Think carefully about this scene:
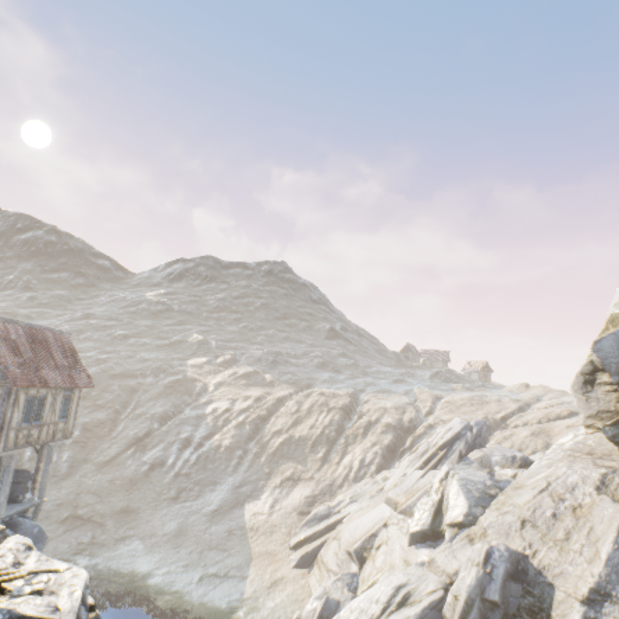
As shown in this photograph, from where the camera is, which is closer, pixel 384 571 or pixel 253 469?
pixel 384 571

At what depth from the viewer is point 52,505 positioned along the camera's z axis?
36254 mm

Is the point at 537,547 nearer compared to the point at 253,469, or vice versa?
the point at 537,547

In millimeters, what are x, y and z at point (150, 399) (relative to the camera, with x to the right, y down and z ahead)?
(-20273, 11543, 56071)

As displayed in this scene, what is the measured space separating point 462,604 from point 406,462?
756 inches

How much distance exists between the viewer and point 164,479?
42.2 m

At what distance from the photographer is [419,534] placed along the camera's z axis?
26017 millimetres

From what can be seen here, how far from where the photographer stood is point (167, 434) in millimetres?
48703

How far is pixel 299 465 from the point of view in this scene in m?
45.5

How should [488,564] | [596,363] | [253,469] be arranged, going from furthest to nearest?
[253,469], [596,363], [488,564]

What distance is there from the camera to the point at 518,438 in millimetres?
42889

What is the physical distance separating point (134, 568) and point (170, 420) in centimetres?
2284

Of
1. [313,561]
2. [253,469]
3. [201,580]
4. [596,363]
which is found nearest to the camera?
[596,363]

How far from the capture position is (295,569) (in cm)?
3145

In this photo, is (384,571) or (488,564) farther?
(384,571)

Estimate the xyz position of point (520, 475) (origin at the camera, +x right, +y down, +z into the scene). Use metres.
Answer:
(12.06, 9.52, 26.30)

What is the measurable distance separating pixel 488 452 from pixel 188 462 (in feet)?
94.4

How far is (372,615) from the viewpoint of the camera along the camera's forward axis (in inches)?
840

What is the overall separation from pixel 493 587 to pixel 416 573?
17.9ft

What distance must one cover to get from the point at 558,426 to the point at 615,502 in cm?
2795

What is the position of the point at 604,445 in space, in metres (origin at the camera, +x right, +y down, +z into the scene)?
(15.08, 7.02, 23.66)

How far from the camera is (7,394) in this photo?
1981cm

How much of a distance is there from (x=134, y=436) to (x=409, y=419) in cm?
3128
